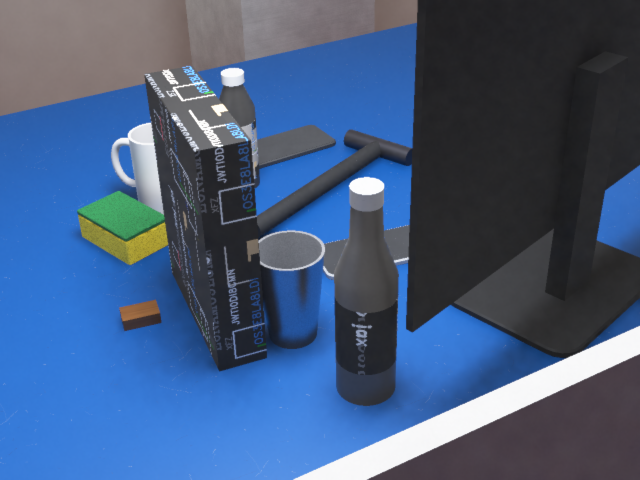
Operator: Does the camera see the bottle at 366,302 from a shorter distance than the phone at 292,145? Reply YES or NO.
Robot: YES
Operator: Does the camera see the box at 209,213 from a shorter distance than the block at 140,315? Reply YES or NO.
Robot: YES
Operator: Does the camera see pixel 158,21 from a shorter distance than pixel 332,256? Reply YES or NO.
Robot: NO
